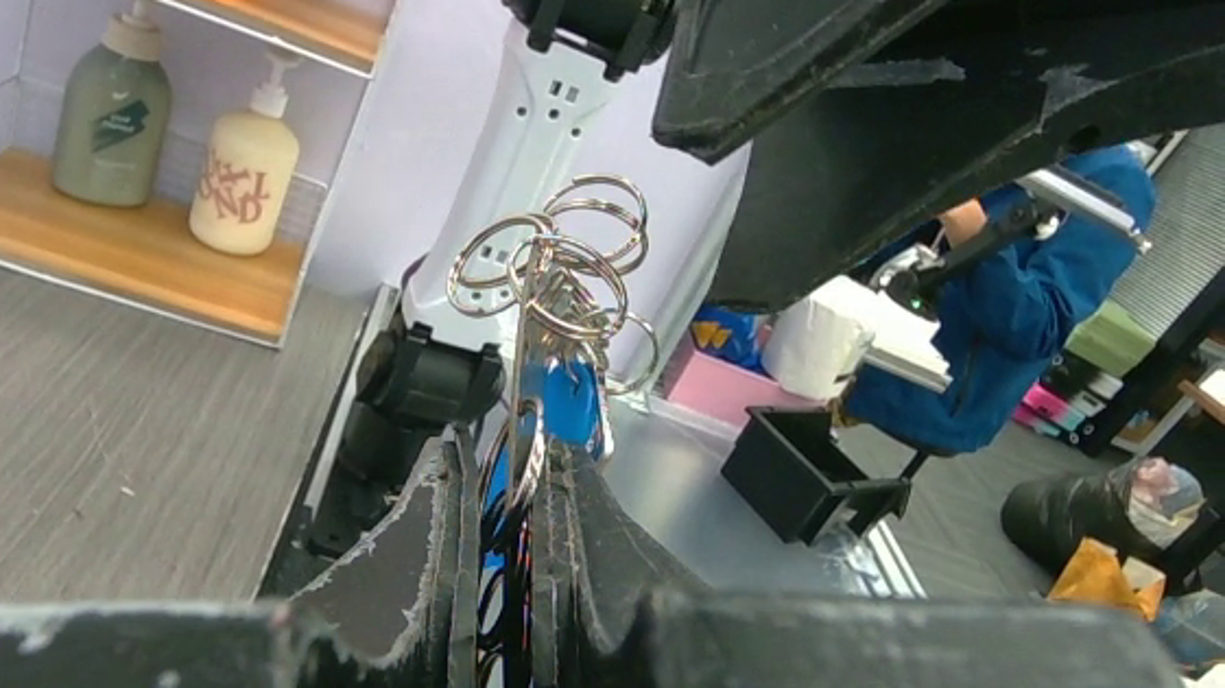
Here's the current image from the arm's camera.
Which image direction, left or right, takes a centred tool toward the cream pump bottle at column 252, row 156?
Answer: left
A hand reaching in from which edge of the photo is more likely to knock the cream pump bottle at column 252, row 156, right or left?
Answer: left
